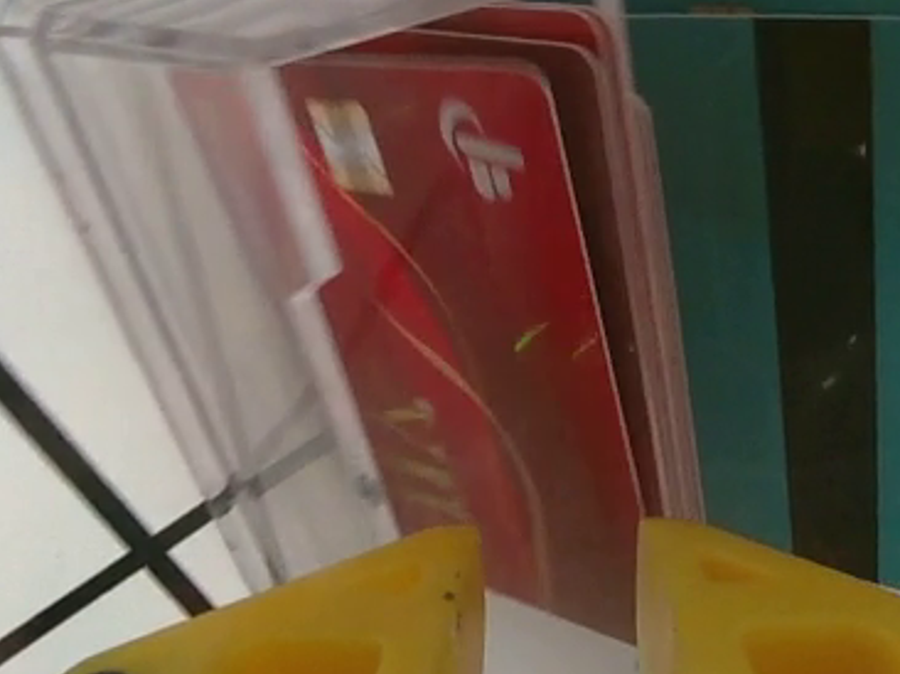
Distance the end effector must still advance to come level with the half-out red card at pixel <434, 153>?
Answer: 2.0 centimeters.
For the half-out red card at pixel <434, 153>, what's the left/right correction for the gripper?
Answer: Left by 1.3 centimeters.
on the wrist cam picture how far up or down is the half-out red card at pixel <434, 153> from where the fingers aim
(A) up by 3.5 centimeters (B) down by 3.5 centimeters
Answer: A
